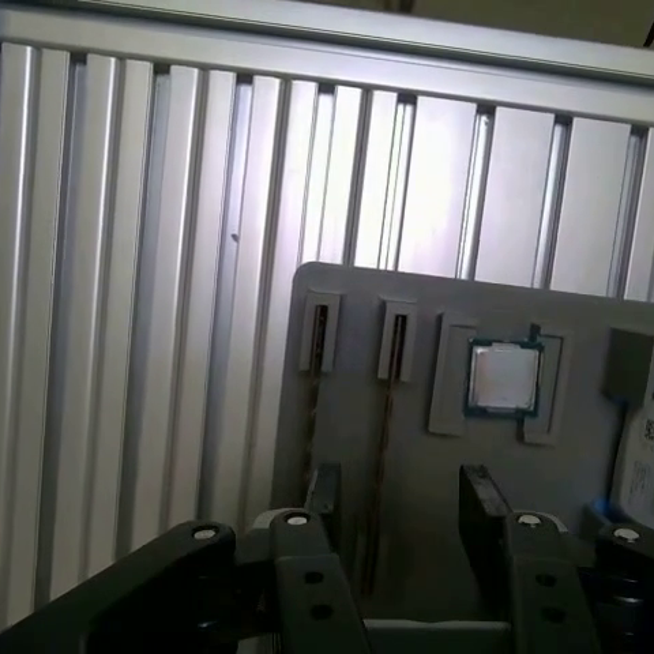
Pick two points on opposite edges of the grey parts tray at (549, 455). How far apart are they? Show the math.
True size ~ 17.0 cm
Edges: (278, 432), (611, 472)
Apparent size = sqrt((611 - 278)**2 + (472 - 432)**2) = 335 px
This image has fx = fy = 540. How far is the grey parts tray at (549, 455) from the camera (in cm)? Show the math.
Distance from the camera = focal length * true size / apparent size = 540 * 17.0 / 335 = 27.4 cm
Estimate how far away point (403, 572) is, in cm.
27.3
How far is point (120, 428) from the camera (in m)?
0.272
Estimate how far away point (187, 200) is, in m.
0.263
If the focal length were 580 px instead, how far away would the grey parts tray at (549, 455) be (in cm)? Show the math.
Distance from the camera = focal length * true size / apparent size = 580 * 17.0 / 335 = 29.4 cm
